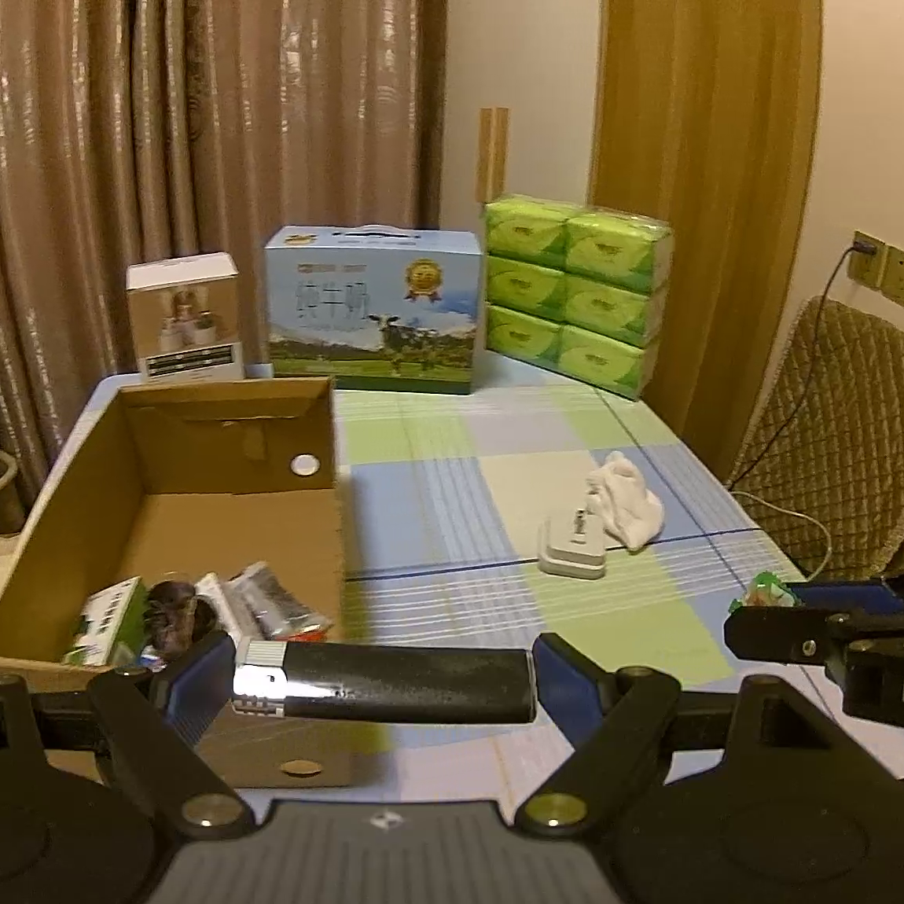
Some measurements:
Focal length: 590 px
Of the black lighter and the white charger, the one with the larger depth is the white charger.
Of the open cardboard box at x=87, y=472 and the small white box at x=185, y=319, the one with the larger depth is the small white box.
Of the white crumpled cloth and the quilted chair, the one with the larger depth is the quilted chair.
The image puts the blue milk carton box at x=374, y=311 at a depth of 28.7 inches.
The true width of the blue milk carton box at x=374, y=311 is 11.0 inches.
